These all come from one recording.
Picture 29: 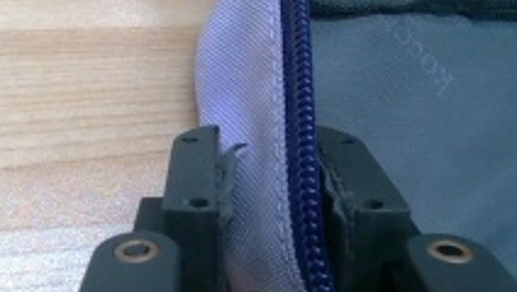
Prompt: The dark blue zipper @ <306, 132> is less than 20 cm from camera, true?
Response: yes

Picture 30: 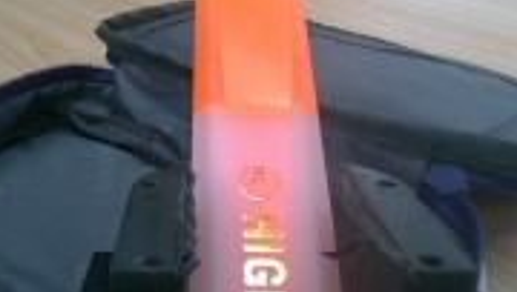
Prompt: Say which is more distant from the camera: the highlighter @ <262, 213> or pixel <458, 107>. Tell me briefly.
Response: For the highlighter @ <262, 213> versus pixel <458, 107>, the deeper object is pixel <458, 107>.

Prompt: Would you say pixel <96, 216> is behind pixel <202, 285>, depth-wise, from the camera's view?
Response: yes

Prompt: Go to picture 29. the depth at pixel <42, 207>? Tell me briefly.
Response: Pixel <42, 207> is at a depth of 10.6 cm.

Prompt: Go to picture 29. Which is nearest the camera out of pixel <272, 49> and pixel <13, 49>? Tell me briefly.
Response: Between pixel <272, 49> and pixel <13, 49>, the one more in the foreground is pixel <272, 49>.

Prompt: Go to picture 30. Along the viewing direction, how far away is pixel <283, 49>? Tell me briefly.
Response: The distance from the camera to pixel <283, 49> is 12.9 cm.

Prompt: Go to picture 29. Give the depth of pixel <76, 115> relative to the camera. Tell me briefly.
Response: Pixel <76, 115> lies at roughly 11.8 cm from the camera.

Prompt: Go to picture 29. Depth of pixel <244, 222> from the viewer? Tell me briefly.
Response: From the lens, pixel <244, 222> is about 9.0 cm away.

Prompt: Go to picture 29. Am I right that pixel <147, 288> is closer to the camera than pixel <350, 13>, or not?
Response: yes

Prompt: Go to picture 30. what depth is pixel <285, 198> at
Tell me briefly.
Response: The camera is separated from pixel <285, 198> by 9.8 cm.

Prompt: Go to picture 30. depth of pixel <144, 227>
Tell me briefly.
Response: Pixel <144, 227> is at a depth of 8.1 cm.

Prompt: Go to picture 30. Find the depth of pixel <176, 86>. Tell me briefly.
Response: The camera is separated from pixel <176, 86> by 27.2 cm.

